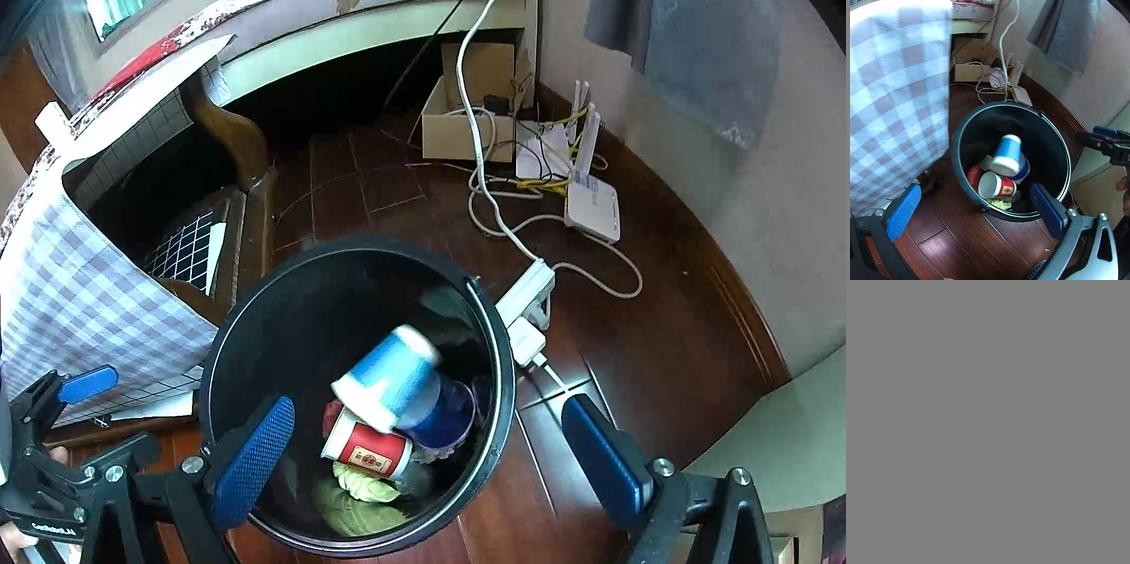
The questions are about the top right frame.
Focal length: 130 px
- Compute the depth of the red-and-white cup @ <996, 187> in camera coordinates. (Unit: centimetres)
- Approximately 28.5cm.
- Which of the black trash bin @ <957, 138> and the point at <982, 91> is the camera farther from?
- The point at <982, 91>.
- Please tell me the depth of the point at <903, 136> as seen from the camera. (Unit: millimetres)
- Approximately 109mm.
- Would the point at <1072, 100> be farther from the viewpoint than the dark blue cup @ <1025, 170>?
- Yes.
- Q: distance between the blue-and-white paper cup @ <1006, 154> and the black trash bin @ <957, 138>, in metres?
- Approximately 0.127m.
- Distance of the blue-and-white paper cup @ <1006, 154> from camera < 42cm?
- Yes.
